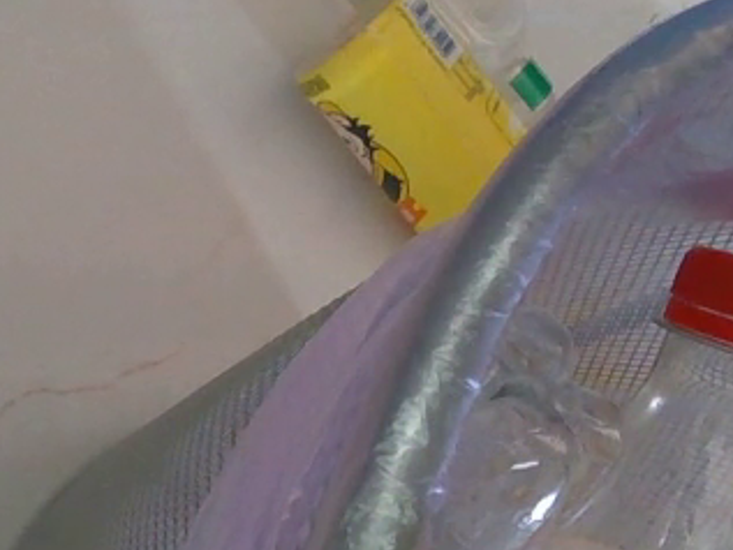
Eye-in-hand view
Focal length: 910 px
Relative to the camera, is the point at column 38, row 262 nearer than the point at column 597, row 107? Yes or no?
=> No.
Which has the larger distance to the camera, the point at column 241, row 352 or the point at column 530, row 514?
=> The point at column 241, row 352.
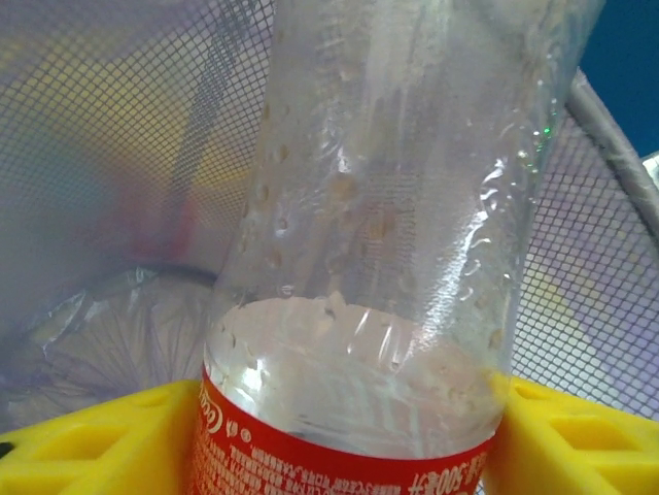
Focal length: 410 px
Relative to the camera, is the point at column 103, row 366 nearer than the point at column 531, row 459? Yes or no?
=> No.
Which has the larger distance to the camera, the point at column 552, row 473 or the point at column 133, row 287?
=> The point at column 133, row 287.
